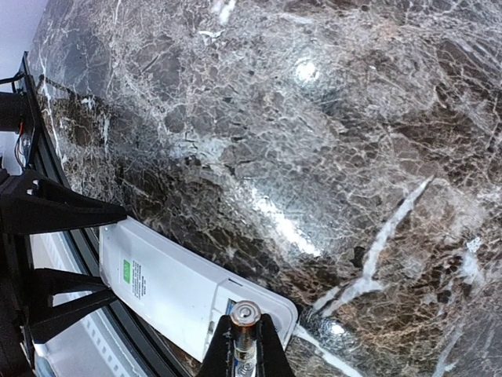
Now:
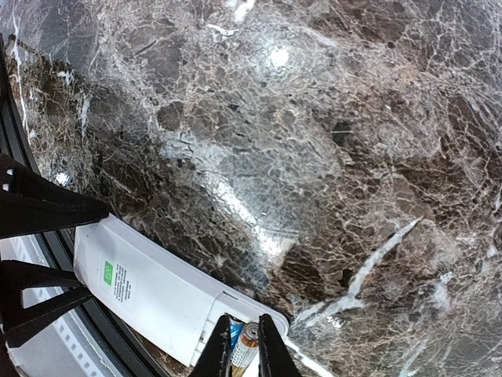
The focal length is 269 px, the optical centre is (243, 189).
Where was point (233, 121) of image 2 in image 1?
[228, 112]
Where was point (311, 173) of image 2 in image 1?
[305, 148]
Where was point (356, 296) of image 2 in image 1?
[373, 277]
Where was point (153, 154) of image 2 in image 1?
[164, 157]
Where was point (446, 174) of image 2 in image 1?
[450, 125]
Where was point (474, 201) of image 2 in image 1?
[490, 150]
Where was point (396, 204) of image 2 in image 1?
[400, 166]
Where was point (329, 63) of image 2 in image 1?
[308, 39]
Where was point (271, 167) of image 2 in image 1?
[267, 149]
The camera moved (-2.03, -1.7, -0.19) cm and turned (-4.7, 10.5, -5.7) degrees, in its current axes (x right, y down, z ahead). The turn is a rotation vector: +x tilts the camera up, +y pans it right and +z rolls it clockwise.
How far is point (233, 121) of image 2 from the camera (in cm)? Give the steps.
Same point in image 1: (228, 112)
Lens distortion: small
With the camera's turn undone = (228, 112) rotated by (4.7, -10.5, 5.7) degrees = (186, 81)
Shift in x = 186 - 233 = -47 px
Pixels from centre = 186 - 243 = -57 px
Depth = (focal length · move right - pixels from centre · move ahead) / shift = (269 · (-2.03) - (-57) · (-0.19)) / (-47) = (-546.07 - 10.83) / (-47) = -556.9 / (-47) = 11.8 cm
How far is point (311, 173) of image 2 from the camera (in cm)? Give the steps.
Same point in image 1: (305, 148)
Lens distortion: small
With the camera's turn undone = (305, 148) rotated by (4.7, -10.5, 5.7) degrees = (260, 130)
Shift in x = 260 - 311 = -51 px
Pixels from centre = 260 - 243 = 17 px
Depth = (focal length · move right - pixels from centre · move ahead) / shift = (269 · (-2.03) - 17 · (-0.19)) / (-51) = (-546.07 - (-3.23)) / (-51) = -542.84 / (-51) = 10.6 cm
